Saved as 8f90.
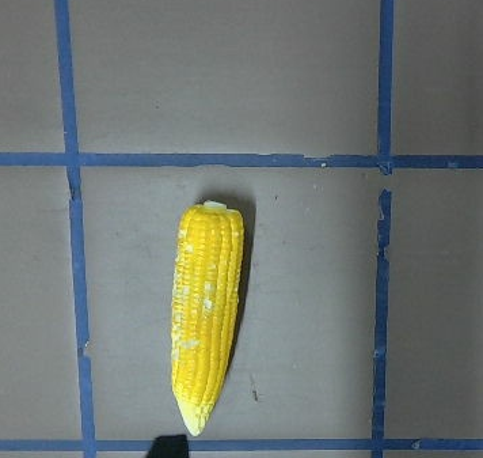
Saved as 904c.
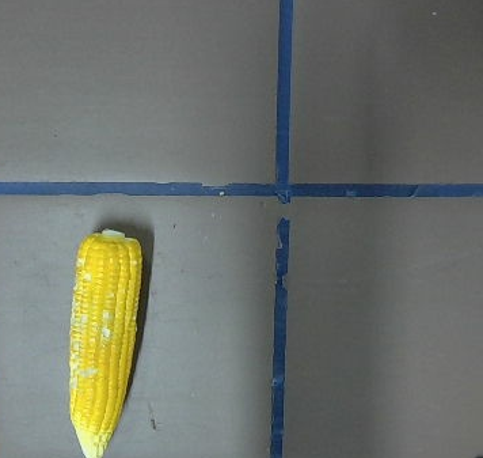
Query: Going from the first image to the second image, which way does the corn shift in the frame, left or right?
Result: left
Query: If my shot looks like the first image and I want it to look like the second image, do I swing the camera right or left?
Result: right
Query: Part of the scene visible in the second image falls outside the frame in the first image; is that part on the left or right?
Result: right
